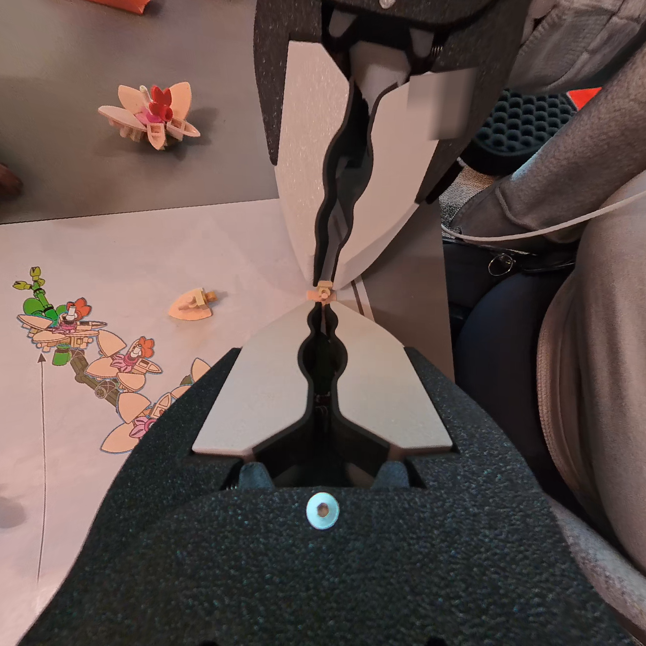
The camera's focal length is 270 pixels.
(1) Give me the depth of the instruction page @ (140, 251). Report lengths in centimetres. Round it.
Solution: The instruction page @ (140, 251) sits about 14 centimetres away.
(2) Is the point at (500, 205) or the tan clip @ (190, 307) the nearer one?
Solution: The nearer one is the tan clip @ (190, 307).
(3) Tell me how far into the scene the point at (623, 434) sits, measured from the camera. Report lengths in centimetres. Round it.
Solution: Roughly 13 centimetres.
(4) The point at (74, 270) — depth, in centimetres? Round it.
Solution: Approximately 13 centimetres.
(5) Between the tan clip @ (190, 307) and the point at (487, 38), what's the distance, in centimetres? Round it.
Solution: It's about 15 centimetres.
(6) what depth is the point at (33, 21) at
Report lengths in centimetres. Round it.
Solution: The depth is 16 centimetres.
